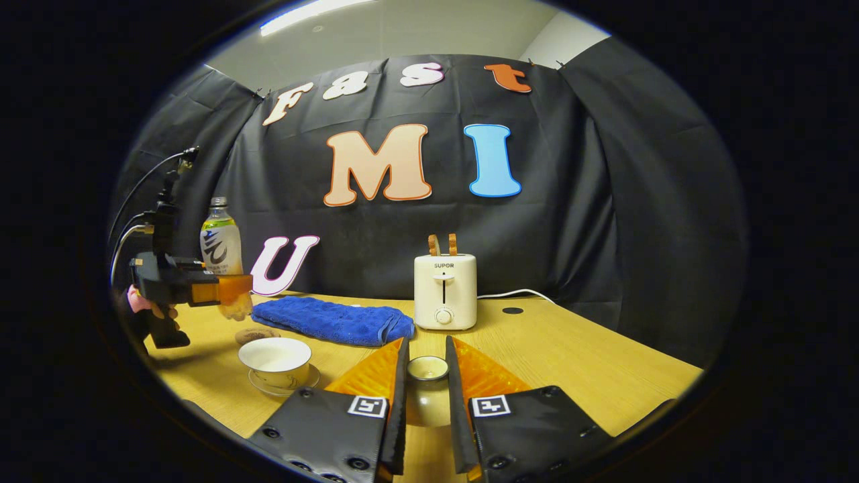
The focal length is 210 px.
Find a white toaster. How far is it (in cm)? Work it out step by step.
Position in the image: (445, 272)
Edge pixels: (414, 292), (476, 292)
Apparent size = 476 − 414 = 62 px
Physical size ≈ 12.7 cm
Depth = focal length × physical size ÷ apparent size = 210 × 12.7 ÷ 62 = 43.0 cm
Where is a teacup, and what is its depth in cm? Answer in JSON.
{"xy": [276, 357], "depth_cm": 17.5}
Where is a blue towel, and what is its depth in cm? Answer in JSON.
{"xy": [359, 326], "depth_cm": 37.1}
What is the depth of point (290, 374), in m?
0.149
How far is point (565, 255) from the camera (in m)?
0.576
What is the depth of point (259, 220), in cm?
70.8
